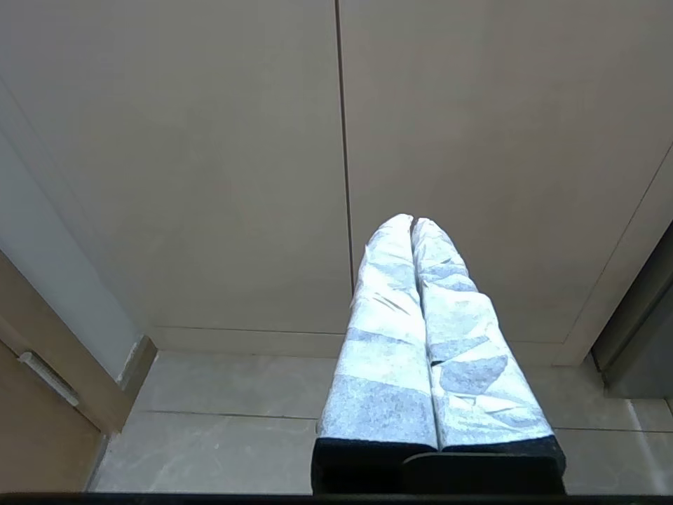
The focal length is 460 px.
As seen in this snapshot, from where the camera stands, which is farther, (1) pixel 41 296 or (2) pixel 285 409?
(2) pixel 285 409

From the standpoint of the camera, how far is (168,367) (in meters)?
1.097

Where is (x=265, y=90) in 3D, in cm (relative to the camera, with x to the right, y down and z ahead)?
(-9.1, -20.9, 60.0)

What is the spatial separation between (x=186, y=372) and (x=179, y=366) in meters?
0.027

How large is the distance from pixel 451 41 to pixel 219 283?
61.1 cm

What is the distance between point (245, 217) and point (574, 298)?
2.087 ft

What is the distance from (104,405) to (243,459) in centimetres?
29.5

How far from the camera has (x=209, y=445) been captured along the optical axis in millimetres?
955

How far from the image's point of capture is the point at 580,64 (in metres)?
0.534

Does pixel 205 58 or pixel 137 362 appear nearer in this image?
pixel 205 58

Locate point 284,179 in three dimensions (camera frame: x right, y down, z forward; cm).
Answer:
(-7.9, -11.1, 70.8)

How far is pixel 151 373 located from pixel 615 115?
3.441 feet

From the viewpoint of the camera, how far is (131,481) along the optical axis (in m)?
0.912

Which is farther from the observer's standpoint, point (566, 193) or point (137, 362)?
point (137, 362)

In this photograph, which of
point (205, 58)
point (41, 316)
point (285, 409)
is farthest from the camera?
point (285, 409)

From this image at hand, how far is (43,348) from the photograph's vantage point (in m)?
0.768

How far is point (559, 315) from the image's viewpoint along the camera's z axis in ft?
2.958

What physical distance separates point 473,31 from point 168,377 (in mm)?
945

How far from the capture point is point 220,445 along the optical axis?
3.121ft

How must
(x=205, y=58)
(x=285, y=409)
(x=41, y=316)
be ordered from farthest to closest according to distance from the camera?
(x=285, y=409) > (x=41, y=316) > (x=205, y=58)

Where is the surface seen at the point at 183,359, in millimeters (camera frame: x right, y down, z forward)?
(-361, 253, 1111)

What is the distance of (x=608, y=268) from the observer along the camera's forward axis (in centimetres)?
79.2

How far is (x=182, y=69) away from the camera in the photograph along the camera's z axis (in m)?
0.588
